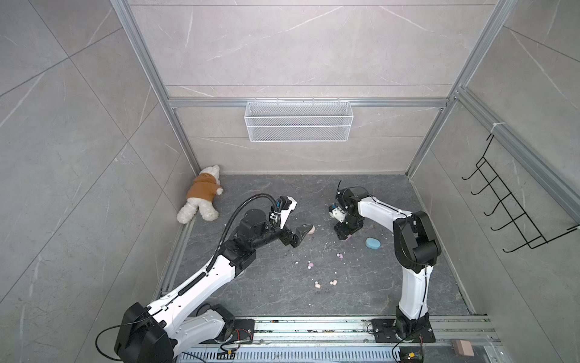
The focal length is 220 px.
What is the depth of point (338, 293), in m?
0.830
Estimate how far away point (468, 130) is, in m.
0.865
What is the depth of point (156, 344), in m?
0.377
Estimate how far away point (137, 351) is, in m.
0.414
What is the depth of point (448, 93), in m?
0.925
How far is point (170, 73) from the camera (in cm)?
86.4
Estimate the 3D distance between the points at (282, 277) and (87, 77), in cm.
86.8
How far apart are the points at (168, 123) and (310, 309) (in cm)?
97.6
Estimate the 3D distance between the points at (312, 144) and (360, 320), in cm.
79.0
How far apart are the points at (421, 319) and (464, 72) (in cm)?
90.1
